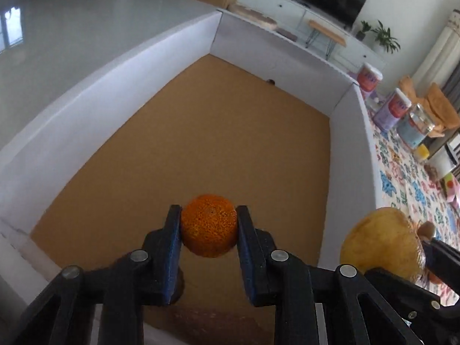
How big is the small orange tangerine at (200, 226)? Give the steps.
Actual span ≈ 2.7 cm
Opposite edges: (181, 227), (237, 225)
Span in pixels = √((237 − 181)² + (227 − 225)²) = 56 px
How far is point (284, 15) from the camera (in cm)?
231.6
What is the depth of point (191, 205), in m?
0.11
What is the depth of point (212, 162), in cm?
28.2
